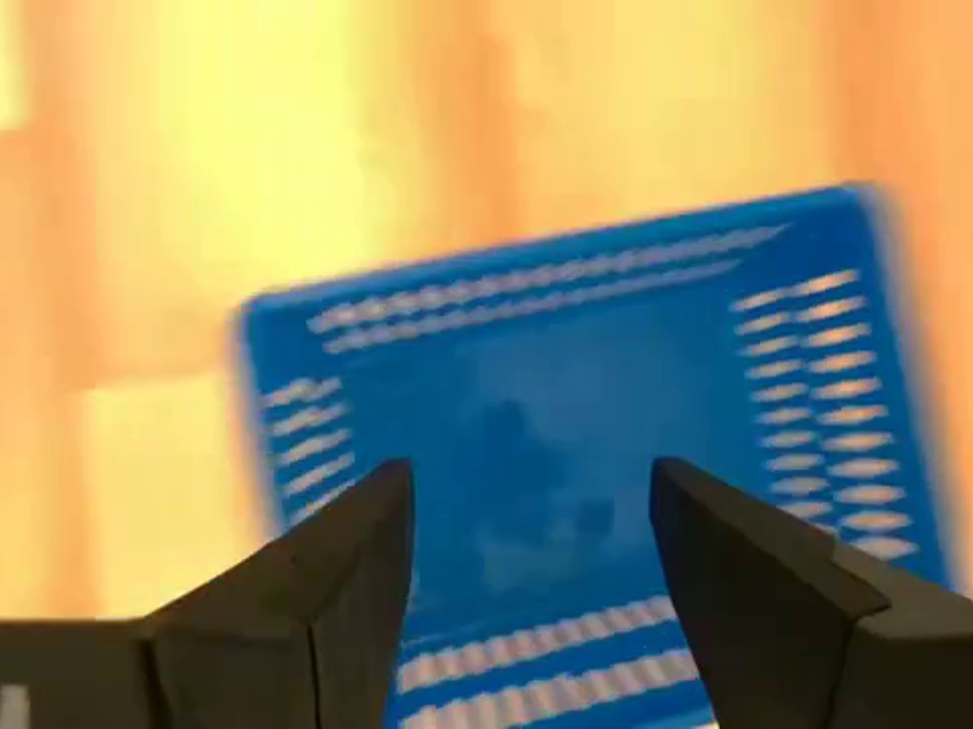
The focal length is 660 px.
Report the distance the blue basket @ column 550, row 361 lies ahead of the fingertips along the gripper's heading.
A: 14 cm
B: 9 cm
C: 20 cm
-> B
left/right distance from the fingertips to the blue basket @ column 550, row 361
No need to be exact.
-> right: 1 cm
